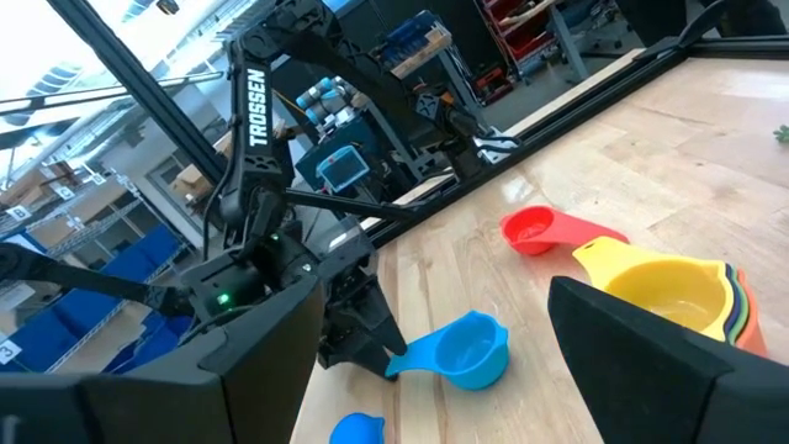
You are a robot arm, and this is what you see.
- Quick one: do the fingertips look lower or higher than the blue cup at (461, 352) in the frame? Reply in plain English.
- In the frame, the fingertips appear higher than the blue cup at (461, 352).
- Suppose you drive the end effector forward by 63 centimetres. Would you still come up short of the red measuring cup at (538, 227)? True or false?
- False
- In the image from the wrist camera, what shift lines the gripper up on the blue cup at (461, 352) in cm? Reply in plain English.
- I'd say 4.9 centimetres right and 18.3 centimetres down.
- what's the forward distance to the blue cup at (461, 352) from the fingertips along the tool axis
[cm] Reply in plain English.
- Something like 20.5 centimetres.
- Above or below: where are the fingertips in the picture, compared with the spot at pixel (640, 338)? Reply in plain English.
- In the picture, the fingertips are above the spot at pixel (640, 338).
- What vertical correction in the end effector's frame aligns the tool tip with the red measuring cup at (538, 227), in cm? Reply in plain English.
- It's 10.4 centimetres down.
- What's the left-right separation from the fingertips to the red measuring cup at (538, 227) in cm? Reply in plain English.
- 14.7 centimetres right, more or less.
